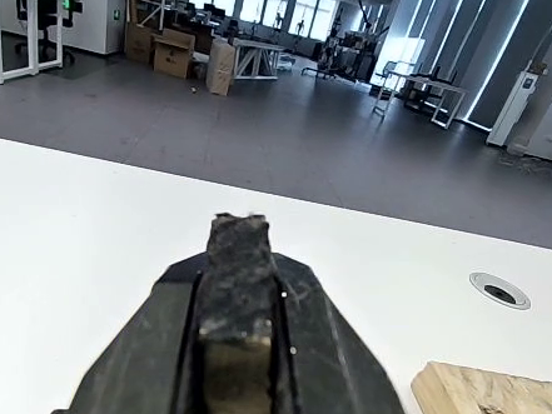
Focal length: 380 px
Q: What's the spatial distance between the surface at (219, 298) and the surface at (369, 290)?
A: About 29.7 cm.
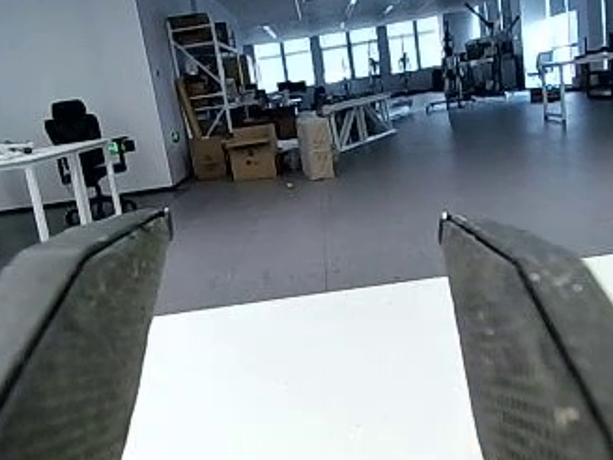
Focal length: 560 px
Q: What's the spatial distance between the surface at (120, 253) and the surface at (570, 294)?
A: About 5.9 cm.
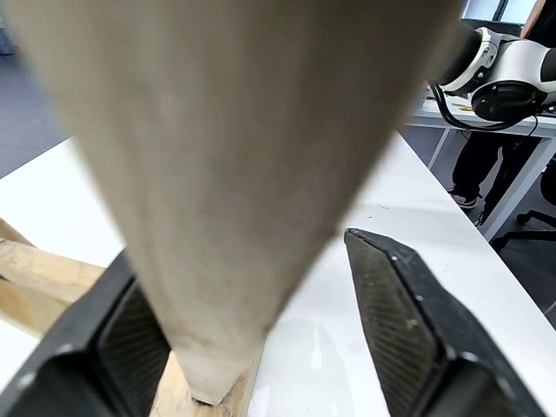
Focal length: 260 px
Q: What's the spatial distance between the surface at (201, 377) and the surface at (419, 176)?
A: About 50.0 cm.
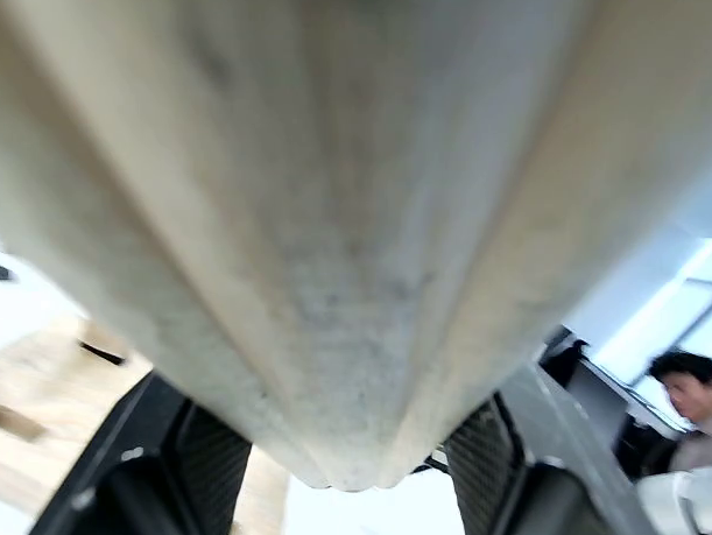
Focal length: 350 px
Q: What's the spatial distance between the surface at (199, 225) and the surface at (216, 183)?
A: About 0.6 cm.
